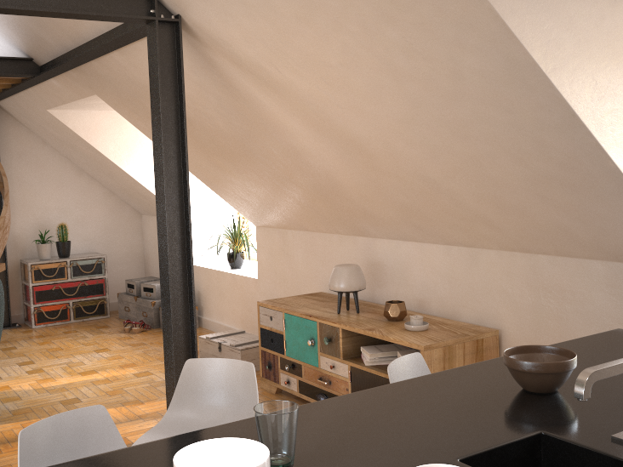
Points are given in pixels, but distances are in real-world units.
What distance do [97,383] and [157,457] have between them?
4159 mm

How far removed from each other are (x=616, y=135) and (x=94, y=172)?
6.28 meters

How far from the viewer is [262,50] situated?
3670 millimetres

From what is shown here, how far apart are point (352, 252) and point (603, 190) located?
8.01ft

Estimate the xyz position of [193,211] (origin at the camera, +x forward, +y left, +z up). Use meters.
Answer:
(7.80, 1.22, 0.23)

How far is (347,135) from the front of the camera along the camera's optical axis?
400cm

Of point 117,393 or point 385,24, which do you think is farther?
point 117,393

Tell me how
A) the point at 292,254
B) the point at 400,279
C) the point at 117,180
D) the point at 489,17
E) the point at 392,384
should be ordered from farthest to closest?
the point at 117,180 > the point at 292,254 > the point at 400,279 > the point at 489,17 > the point at 392,384

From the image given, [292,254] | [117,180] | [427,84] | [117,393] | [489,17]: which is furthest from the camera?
[117,180]

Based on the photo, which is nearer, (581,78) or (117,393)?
(581,78)

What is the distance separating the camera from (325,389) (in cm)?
476

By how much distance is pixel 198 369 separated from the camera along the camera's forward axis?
2.94 meters

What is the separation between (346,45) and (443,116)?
53cm

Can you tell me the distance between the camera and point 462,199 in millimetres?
3935

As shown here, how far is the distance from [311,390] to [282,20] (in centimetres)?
252

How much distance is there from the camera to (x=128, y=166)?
7.38 m

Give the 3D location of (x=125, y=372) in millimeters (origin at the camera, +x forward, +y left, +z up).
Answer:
(6009, 1487, -1108)

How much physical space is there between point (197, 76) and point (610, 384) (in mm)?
2956

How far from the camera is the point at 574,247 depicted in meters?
3.75

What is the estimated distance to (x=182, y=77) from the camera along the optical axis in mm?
3830

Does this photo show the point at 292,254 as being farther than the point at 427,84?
Yes

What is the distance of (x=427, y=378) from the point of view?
2389mm

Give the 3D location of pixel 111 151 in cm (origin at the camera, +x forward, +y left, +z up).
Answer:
(728, 195, 79)
